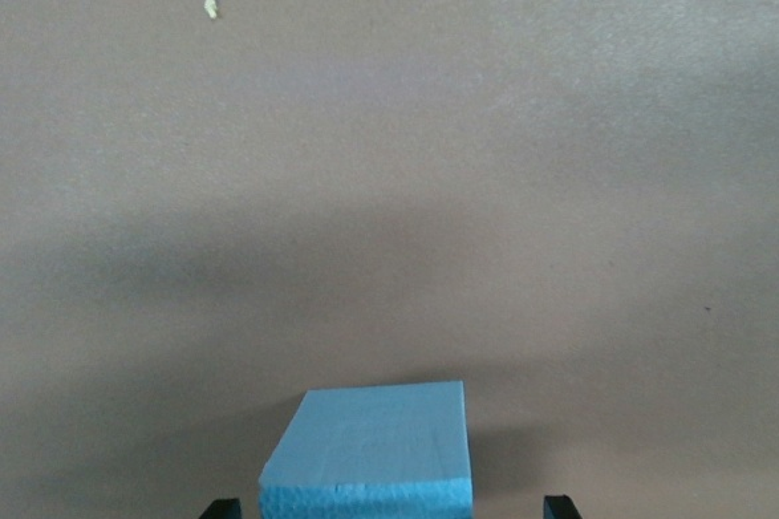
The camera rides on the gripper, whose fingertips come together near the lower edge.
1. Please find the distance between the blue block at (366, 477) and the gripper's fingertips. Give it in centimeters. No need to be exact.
4cm in a straight line.
